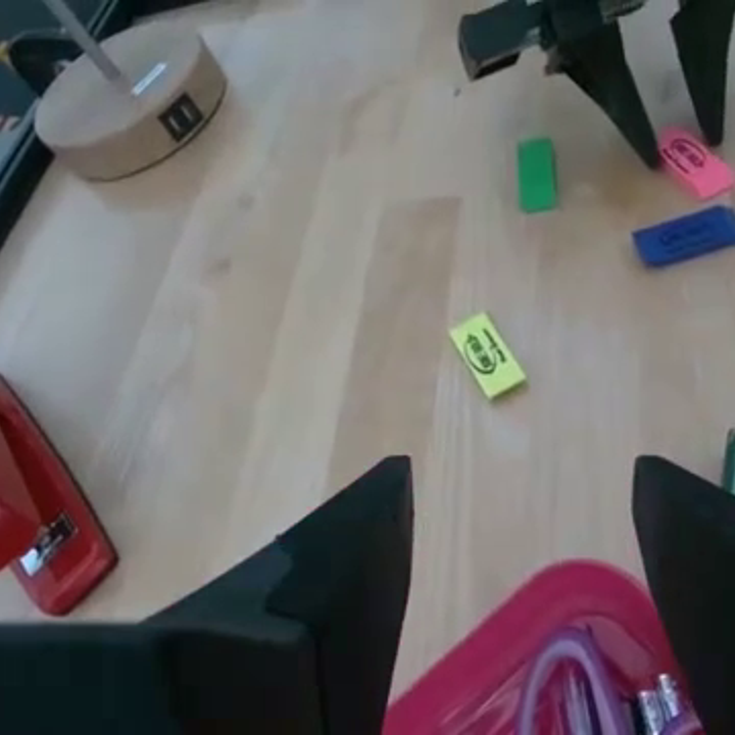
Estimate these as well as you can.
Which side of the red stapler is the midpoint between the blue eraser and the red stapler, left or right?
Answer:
right
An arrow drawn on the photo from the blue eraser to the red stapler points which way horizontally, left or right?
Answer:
left
